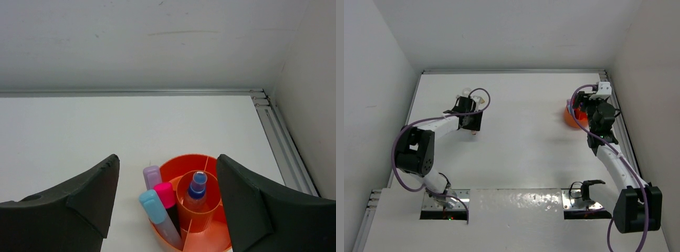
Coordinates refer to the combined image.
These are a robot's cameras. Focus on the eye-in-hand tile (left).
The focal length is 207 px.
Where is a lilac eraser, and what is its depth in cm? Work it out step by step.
Location: (151, 176)
Endpoints: (150, 165), (154, 185)
Apparent span = sqrt((154 - 150)**2 + (185 - 165)**2) = 20 px
True span ~ 2.8 cm
Distance from the camera = focal length * true span / apparent span = 207 * 2.8 / 20 = 29.0 cm
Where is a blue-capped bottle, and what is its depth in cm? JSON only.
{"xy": [198, 186], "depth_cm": 25.0}
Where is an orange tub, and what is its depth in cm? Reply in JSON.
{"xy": [181, 160], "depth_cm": 34.3}
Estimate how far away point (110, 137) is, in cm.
48.1
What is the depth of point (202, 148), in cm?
46.3
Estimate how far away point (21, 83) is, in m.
0.614
